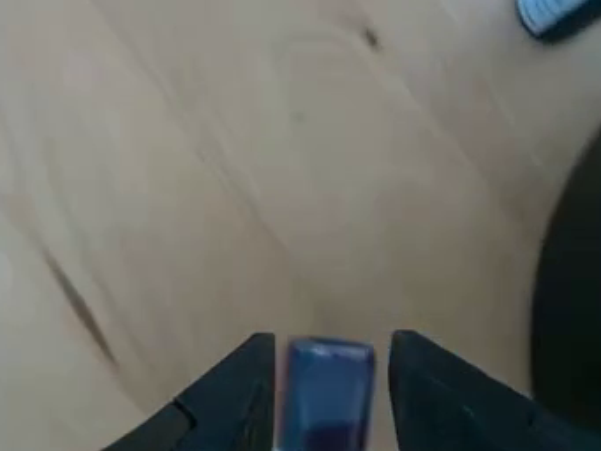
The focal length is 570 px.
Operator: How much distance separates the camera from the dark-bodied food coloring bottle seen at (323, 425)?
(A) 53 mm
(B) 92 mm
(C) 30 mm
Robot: B
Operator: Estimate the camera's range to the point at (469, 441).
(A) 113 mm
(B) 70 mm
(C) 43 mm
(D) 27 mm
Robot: B
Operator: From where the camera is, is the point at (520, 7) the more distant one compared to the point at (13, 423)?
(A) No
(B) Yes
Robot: B
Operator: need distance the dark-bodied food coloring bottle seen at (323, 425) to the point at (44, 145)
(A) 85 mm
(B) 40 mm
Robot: A
